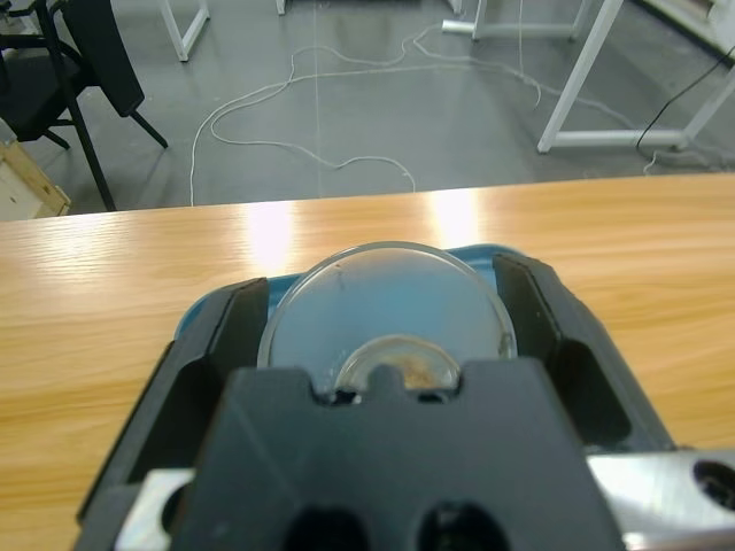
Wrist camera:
(1) which one is more distant the point at 721,33 or the point at 57,271
A) the point at 721,33
B) the point at 57,271
Solution: A
(2) How much farther than the point at 289,235 is the point at 401,18 from the camera?
A) 1.39 metres
B) 2.11 metres
Solution: B
(3) Tell me how far into the scene the point at 157,173 sits, measured from the camera.
A) 0.75 metres
B) 1.41 metres
C) 0.39 metres
D) 2.68 metres
Solution: B
(4) How far would I have to move to get from the point at 721,33 to the point at 13,408 in a straight line?
A) 1.70 metres
B) 3.33 metres
C) 0.86 metres
D) 0.44 metres
Solution: B
(5) How much distance separates the camera from the point at 275,171?
A) 3.53 metres
B) 2.25 metres
C) 1.44 metres
Solution: C
